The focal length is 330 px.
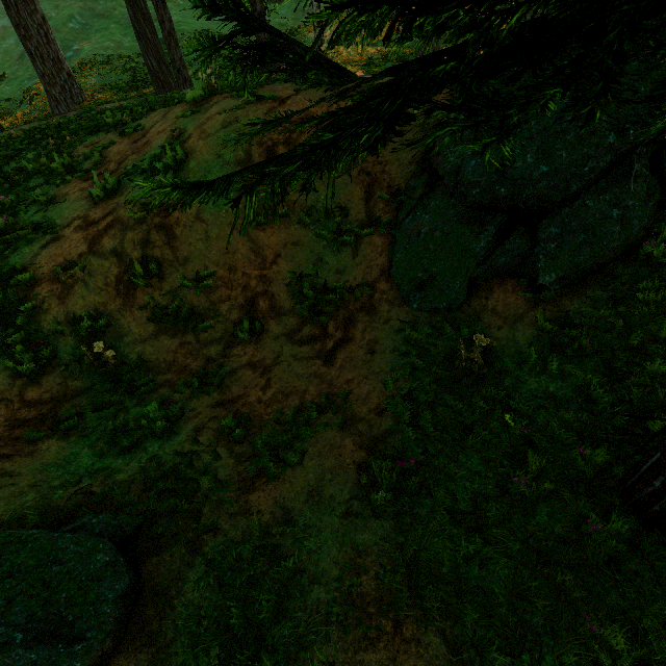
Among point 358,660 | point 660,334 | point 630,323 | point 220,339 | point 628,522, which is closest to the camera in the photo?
point 358,660

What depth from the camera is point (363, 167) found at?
7.09m

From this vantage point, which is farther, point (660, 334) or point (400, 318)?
point (400, 318)

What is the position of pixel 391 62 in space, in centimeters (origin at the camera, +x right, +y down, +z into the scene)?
(296, -1360, 1677)

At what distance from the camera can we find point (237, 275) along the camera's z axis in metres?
7.09

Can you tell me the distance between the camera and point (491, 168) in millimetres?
5594

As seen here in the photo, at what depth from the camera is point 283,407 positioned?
5.14 metres

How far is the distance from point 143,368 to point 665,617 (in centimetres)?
737

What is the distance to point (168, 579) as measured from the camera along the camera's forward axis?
326 centimetres

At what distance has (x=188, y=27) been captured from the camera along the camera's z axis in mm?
28891

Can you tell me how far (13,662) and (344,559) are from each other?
2.56 m

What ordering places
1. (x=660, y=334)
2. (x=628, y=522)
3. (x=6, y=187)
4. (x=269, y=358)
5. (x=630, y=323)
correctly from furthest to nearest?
(x=6, y=187)
(x=269, y=358)
(x=630, y=323)
(x=660, y=334)
(x=628, y=522)

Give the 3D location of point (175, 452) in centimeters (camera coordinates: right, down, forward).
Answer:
(-218, 165, 461)

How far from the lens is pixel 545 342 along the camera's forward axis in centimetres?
503

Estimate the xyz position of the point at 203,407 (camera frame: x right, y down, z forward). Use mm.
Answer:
(-2078, 1193, 5340)

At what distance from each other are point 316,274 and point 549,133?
4.51m

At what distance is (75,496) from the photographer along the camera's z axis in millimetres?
4094

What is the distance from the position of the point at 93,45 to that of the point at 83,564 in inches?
1604

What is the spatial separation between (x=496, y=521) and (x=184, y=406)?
461 cm

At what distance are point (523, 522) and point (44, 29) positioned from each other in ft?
98.4

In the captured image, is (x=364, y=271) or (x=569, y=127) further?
(x=364, y=271)

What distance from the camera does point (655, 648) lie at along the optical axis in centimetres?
247

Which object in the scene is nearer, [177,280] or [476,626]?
[476,626]
